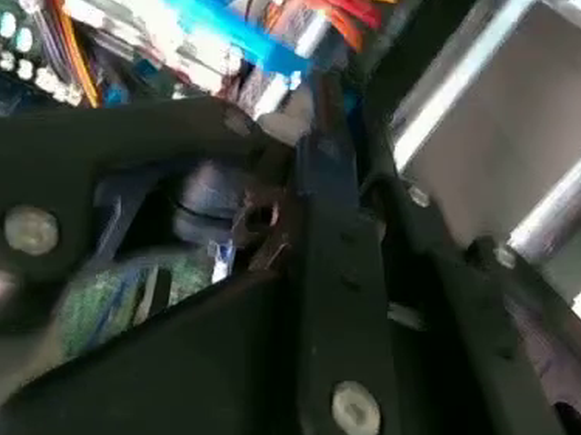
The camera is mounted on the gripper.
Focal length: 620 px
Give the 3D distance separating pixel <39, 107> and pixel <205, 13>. Just about 16.7 centimeters.
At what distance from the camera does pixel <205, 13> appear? Estimated at 15.7 centimeters.
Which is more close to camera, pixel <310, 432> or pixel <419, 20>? I'd say pixel <310, 432>.
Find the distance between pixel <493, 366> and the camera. About 8.2 centimeters from the camera.
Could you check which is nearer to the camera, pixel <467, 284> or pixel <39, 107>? The nearer one is pixel <467, 284>.
